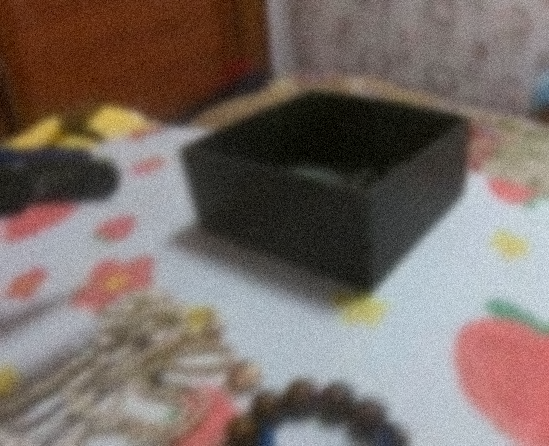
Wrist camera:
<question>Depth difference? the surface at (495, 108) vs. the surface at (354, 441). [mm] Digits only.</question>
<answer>1743</answer>
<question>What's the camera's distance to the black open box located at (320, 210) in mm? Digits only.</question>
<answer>215</answer>
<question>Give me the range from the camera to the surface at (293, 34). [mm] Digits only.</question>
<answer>2307</answer>
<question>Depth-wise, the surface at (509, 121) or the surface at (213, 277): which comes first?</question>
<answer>surface at (213, 277)</answer>
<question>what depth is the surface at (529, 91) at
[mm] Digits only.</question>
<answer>1764</answer>
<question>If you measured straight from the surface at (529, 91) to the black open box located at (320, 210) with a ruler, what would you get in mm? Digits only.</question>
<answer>1982</answer>
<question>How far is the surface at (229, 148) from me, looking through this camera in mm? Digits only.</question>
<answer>298</answer>
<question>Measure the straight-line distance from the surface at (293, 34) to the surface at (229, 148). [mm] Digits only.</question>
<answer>2227</answer>
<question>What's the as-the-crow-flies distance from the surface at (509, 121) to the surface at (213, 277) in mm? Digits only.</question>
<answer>1202</answer>
